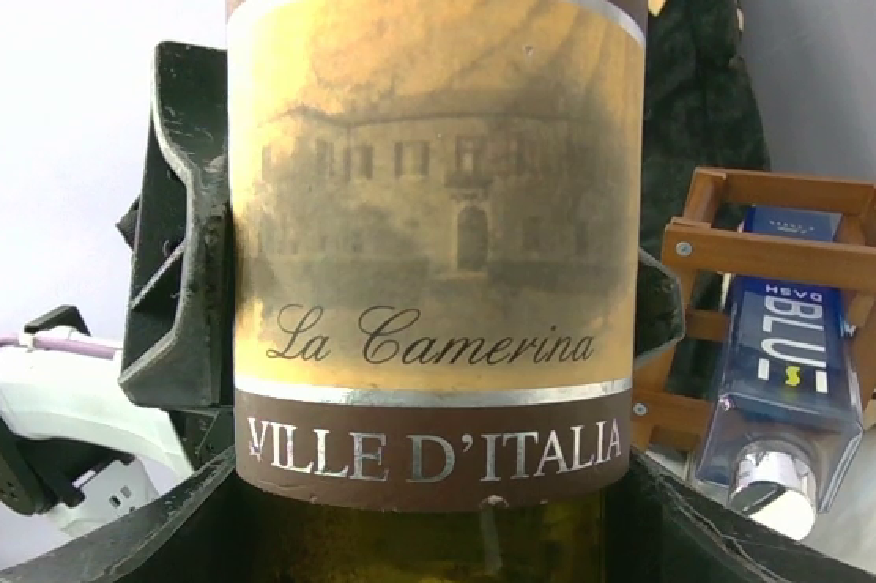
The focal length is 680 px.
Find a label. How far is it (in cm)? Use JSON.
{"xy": [435, 118], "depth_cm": 9.2}
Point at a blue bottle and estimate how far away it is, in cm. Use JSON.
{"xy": [774, 456], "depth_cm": 28.4}
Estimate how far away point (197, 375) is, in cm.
13.2
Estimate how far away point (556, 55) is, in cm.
9.4
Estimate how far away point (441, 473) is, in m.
0.097
